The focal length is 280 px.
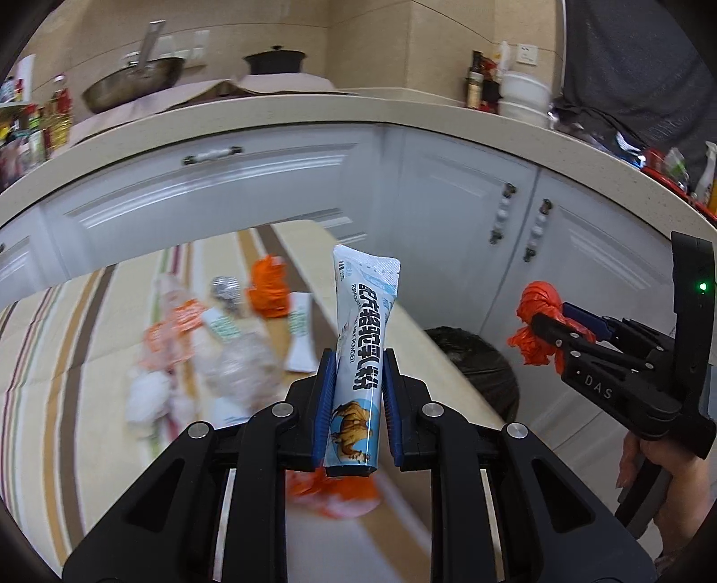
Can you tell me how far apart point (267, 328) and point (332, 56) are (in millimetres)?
1114

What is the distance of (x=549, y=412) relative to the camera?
45.7cm

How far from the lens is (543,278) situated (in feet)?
1.366

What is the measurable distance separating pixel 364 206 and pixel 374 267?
603 mm

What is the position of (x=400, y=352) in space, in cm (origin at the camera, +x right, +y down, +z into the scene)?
(3.7, 5.6, 24.2)

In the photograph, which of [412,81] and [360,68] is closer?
[412,81]

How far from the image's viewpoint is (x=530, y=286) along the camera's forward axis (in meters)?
0.199

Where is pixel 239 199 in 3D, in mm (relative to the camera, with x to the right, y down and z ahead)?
(-248, -185, 512)

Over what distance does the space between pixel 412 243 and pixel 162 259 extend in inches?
22.08

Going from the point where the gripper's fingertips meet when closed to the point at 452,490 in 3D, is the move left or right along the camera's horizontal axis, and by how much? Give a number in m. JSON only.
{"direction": "right", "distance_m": 0.020}

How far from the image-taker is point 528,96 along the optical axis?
1.836 feet

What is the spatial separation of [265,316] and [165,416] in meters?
0.139

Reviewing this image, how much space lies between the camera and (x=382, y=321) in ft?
0.401

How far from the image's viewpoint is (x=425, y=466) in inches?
2.50

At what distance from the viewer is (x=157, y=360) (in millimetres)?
170

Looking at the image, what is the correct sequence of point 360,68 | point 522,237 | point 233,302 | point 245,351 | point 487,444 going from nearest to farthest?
point 487,444
point 245,351
point 233,302
point 522,237
point 360,68

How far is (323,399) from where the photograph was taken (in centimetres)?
8.4

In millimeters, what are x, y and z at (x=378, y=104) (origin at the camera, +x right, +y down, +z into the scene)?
(44, -429, 537)

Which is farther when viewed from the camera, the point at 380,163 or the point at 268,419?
the point at 380,163

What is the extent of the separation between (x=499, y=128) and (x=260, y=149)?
0.445 m

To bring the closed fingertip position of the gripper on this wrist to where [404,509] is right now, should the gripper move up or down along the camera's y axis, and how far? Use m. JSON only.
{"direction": "down", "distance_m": 0.105}

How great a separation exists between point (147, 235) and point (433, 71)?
0.883m

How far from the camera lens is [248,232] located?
0.411 m

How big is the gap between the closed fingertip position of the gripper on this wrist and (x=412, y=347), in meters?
0.128

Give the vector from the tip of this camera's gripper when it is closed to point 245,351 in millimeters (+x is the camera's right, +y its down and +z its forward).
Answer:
(-84, 12, 59)

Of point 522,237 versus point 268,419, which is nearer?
point 268,419

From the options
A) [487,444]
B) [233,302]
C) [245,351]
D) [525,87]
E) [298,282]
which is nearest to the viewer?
[487,444]
